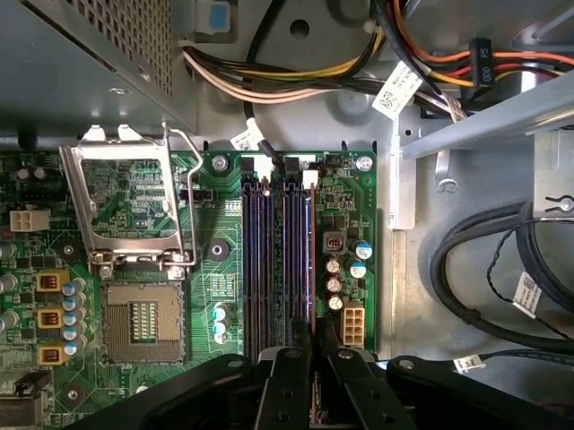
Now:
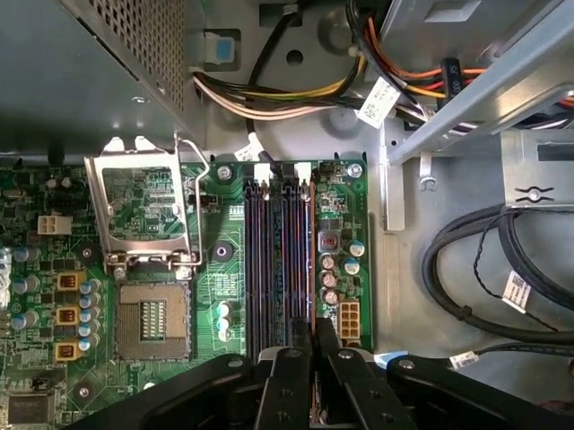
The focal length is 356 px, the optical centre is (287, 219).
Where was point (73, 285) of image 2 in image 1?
[54, 286]
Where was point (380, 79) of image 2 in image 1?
[401, 63]
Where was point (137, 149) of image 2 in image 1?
[121, 139]
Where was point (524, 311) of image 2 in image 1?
[534, 316]
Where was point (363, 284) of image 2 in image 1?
[368, 286]
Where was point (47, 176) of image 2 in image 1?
[17, 163]
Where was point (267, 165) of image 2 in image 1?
[269, 159]
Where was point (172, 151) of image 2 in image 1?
[161, 142]
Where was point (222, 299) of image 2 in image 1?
[218, 300]
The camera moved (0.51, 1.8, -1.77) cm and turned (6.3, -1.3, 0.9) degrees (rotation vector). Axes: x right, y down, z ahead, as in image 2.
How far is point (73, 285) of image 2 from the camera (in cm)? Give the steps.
In image 1: (54, 286)
Lens distortion: small
Corrected for the turn = (54, 286) rotated by (-6.3, 1.3, -0.9) degrees = (61, 330)
Shift in y = 330 - 285 = 45 px
Pixels from centre = 330 - 219 = 111 px
Depth = (focal length × move down - pixels from centre × move ahead) / shift = (356 × 1.8 - 111 × (-1.77)) / 45 = (640.8 - (-196.47)) / 45 = 837.27 / 45 = 18.6 cm
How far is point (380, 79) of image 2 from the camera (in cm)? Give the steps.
In image 1: (401, 63)
Lens distortion: small
Corrected for the turn = (401, 63) rotated by (-6.3, 1.3, -0.9) degrees = (403, 105)
Shift in y = 105 - 79 = 26 px
Pixels from centre = 105 - 219 = -114 px
Depth = (focal length × move down - pixels from centre × move ahead) / shift = (356 × 1.8 - (-114) × (-1.77)) / 26 = (640.8 - 201.78) / 26 = 439.02 / 26 = 16.9 cm
